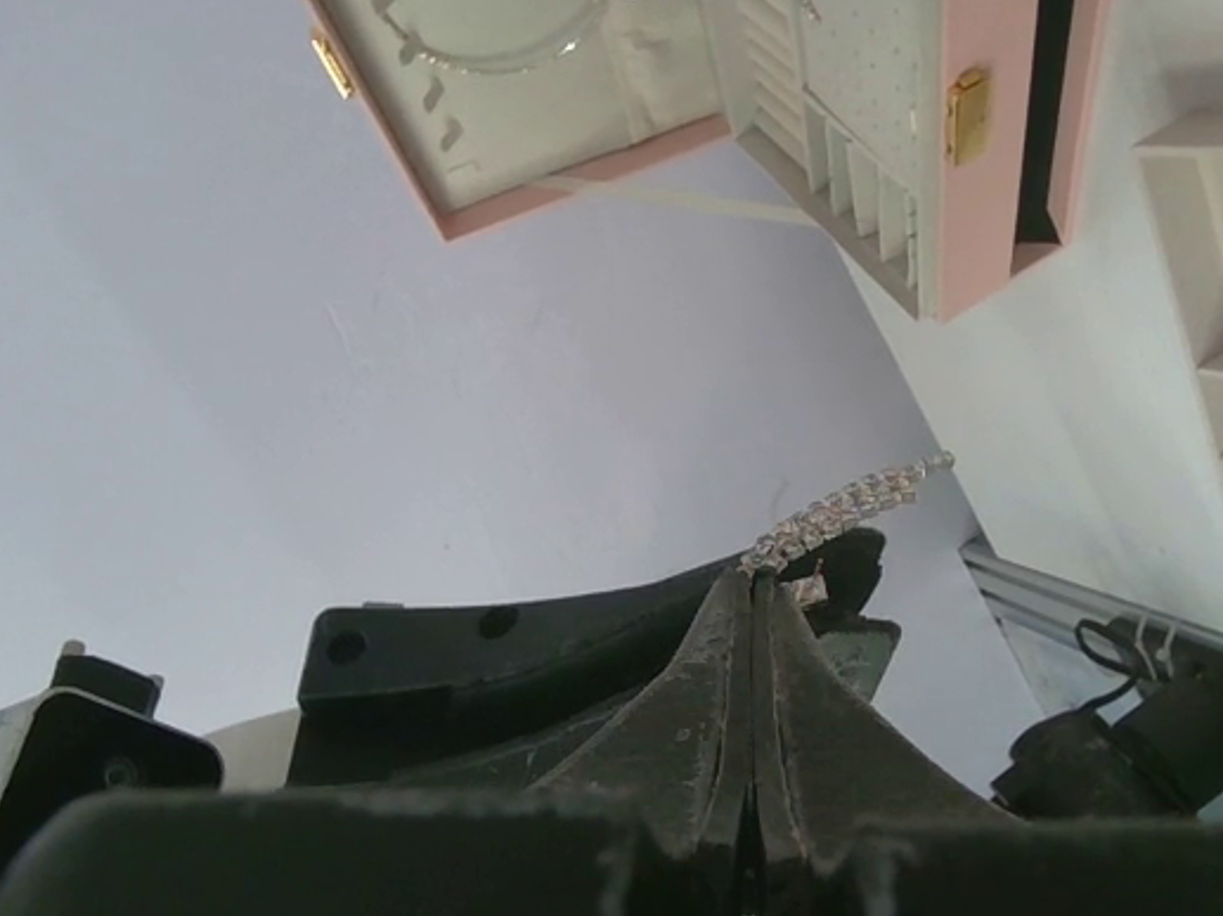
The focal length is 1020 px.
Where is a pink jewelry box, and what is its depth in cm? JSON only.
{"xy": [904, 102], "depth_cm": 38.4}
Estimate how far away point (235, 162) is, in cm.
67.8
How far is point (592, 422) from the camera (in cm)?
76.2
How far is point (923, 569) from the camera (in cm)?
85.8
